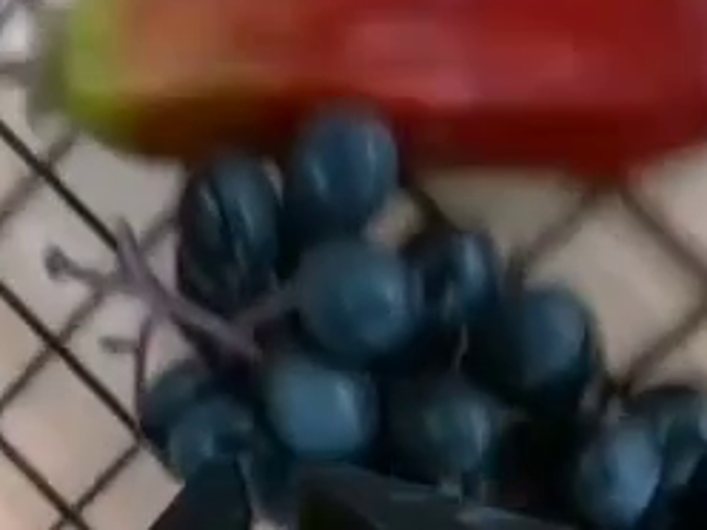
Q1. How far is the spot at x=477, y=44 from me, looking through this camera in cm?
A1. The z-distance from the camera to the spot at x=477, y=44 is 15.2 centimetres.

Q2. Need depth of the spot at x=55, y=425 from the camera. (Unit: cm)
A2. The spot at x=55, y=425 has a depth from the camera of 17.9 centimetres.

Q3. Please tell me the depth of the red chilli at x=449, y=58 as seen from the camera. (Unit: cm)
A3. The distance from the camera to the red chilli at x=449, y=58 is 15.3 centimetres.

